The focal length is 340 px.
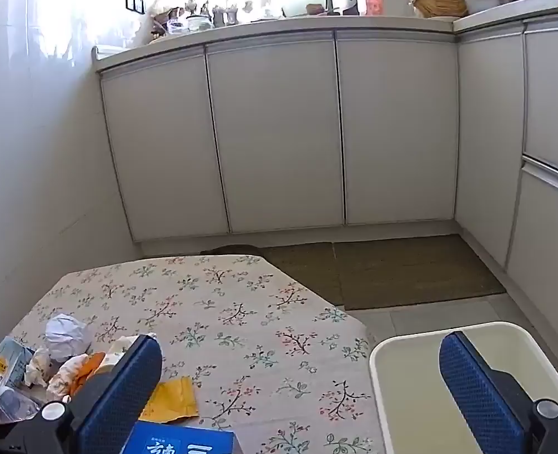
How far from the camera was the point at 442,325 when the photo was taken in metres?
0.76

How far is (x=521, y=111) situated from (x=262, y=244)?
0.94m

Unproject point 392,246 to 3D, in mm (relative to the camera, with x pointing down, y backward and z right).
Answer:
(66, -1148, 394)

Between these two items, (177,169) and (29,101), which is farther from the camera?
(177,169)

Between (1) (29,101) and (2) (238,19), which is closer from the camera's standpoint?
(1) (29,101)

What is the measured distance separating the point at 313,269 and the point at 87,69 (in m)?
1.02

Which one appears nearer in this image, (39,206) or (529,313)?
(529,313)

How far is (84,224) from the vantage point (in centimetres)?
94.7

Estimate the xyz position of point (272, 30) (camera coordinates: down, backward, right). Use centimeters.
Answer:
(-59.4, -91.4, -2.6)

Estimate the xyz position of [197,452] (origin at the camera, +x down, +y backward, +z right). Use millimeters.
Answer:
(188, -238, -72)

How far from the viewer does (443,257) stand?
3.433 feet

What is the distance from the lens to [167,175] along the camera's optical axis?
1.13m

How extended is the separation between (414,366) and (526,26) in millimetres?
743

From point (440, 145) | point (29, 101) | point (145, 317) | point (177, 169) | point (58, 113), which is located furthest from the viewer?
point (177, 169)

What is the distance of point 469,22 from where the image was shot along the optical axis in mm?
739

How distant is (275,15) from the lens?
1.43m

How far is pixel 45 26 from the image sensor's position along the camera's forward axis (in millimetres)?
684

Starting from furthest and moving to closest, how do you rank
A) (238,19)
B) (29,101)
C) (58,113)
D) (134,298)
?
(238,19) > (58,113) > (29,101) > (134,298)

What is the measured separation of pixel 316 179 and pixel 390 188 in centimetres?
24.8

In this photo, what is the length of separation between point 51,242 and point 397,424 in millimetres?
914

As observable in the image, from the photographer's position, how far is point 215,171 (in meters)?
1.12

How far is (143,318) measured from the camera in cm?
48.3

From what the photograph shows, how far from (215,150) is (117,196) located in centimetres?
41.1
